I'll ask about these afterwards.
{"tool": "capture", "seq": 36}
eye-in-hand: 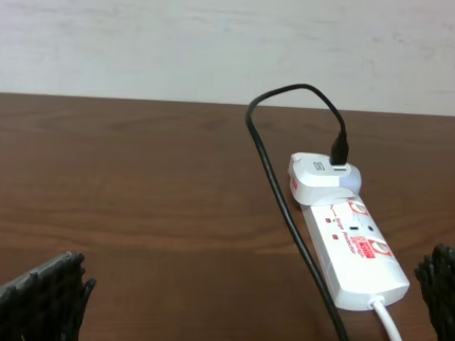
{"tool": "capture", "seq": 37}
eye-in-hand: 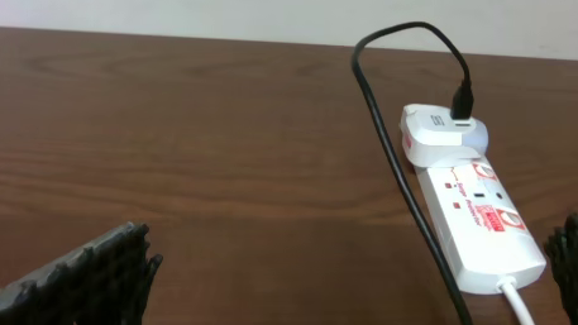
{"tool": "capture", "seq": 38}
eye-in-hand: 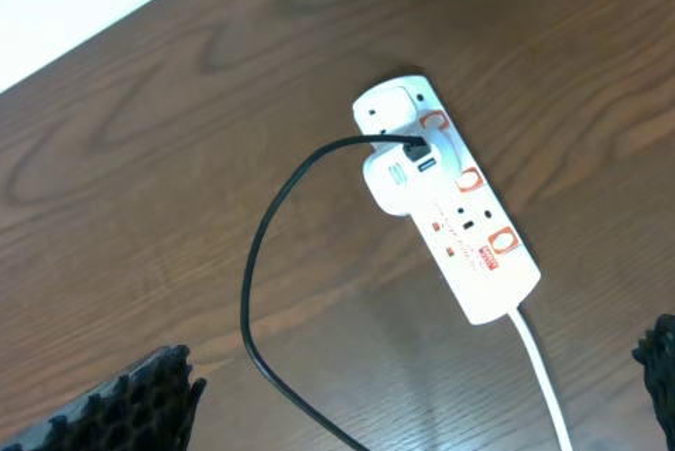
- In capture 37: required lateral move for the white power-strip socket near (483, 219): Right
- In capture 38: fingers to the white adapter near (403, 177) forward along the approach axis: 9.5 inches
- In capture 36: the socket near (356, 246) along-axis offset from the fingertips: 6.8 inches
